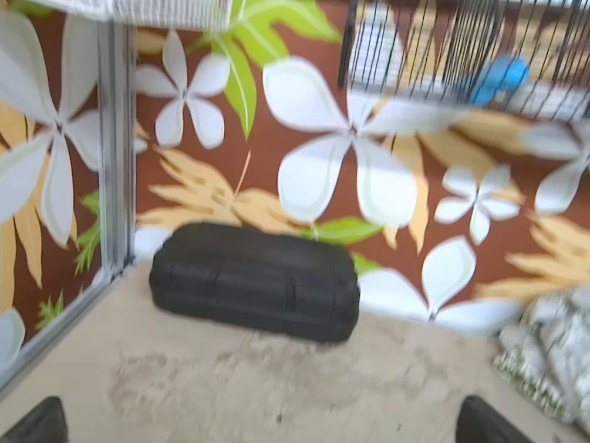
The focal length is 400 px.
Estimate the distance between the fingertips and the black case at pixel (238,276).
Approx. 353 millimetres
